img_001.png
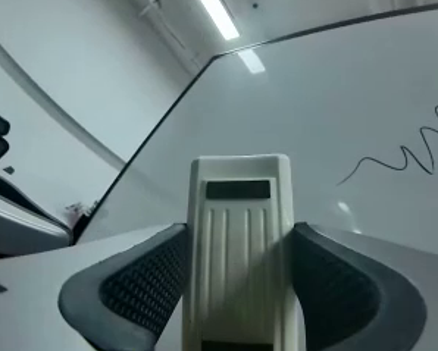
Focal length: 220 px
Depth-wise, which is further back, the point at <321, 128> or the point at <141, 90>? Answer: point at <141, 90>
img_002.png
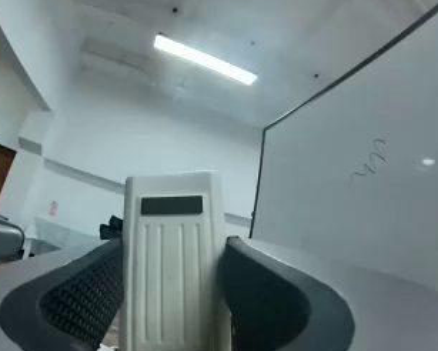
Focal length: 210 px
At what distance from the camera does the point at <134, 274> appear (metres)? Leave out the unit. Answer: 0.10
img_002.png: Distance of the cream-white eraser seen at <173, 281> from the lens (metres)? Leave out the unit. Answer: 0.10
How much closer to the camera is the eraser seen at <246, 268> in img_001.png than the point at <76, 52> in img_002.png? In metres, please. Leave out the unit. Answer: 2.32
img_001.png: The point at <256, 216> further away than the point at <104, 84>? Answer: no
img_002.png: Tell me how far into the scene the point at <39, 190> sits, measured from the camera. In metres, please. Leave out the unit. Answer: 2.56
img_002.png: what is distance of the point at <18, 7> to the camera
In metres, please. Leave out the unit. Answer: 1.03
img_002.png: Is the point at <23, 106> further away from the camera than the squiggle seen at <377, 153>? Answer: yes
